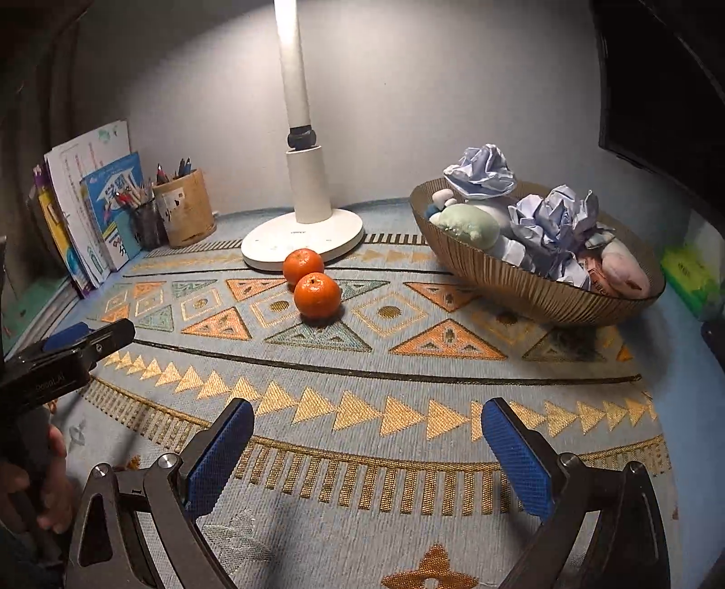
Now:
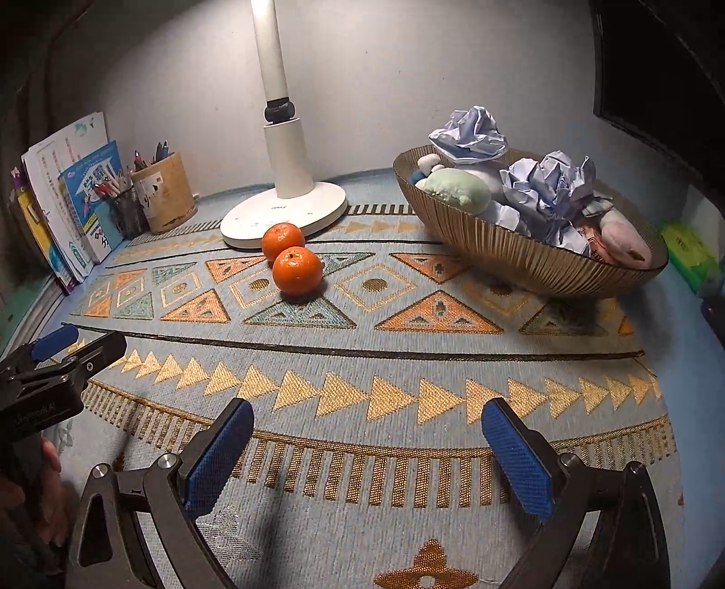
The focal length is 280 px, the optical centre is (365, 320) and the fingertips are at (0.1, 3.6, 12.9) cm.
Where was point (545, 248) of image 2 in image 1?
[546, 282]
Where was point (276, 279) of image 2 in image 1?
[297, 302]
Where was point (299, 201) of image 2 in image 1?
[318, 227]
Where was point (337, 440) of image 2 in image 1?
[352, 452]
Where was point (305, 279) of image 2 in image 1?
[325, 304]
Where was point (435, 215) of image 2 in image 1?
[447, 249]
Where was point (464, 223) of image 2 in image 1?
[473, 258]
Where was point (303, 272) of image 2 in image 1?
[324, 297]
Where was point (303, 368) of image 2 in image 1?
[322, 386]
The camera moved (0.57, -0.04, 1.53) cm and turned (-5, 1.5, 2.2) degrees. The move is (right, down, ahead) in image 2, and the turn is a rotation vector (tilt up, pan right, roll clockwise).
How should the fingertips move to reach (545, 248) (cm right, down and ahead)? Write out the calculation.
In image 1: (546, 282)
Lens distortion: too large to triangulate
Depth ≈ 11.6 cm
Right of the camera ≈ 9.0 cm
Down from the camera ≈ -3.7 cm
Offset = (right, down, depth) − fingertips = (9.0, -3.7, 11.6) − (0.1, 3.6, 12.9) = (8.9, -7.3, -1.3) cm
If I closed now, would that point be between the fingertips? no
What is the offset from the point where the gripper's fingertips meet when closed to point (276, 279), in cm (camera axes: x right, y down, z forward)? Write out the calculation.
In image 1: (297, 302)
Lens distortion: too large to triangulate
Depth ≈ 19.9 cm
Right of the camera ≈ -6.6 cm
Down from the camera ≈ -3.1 cm
Offset = (right, down, depth) − fingertips = (-6.6, -3.1, 19.9) − (0.1, 3.6, 12.9) = (-6.7, -6.7, 7.0) cm
If I closed now, would that point be between the fingertips? no
